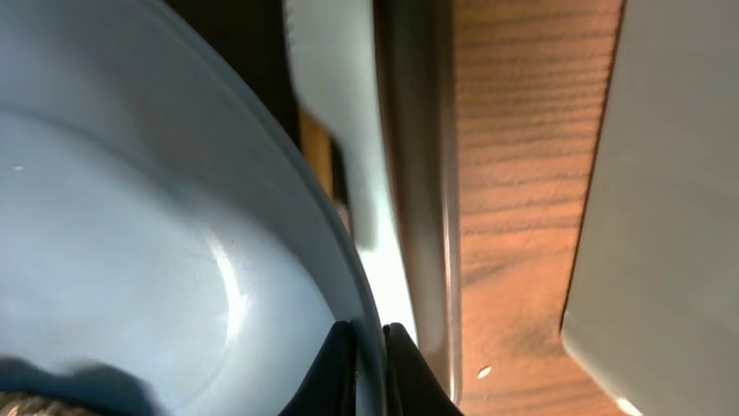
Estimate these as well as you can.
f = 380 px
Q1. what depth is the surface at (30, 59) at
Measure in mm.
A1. 86 mm

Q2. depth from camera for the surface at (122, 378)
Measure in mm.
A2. 129 mm

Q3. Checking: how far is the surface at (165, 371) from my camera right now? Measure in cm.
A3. 13.0 cm

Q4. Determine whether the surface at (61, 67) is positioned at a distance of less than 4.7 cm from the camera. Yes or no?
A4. No

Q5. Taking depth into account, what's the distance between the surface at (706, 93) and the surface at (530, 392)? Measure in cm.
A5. 14.2 cm

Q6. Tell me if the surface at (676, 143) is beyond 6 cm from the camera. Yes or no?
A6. Yes

